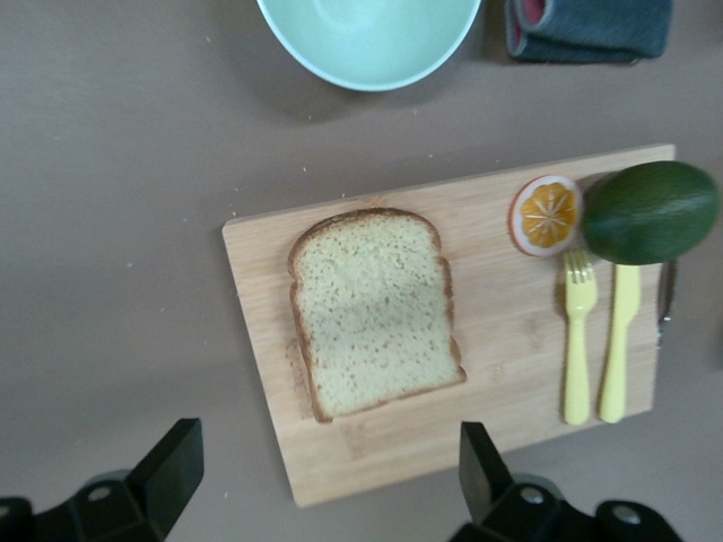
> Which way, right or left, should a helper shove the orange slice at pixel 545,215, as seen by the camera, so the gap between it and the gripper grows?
Right.
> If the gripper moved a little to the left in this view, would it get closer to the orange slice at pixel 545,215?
No.
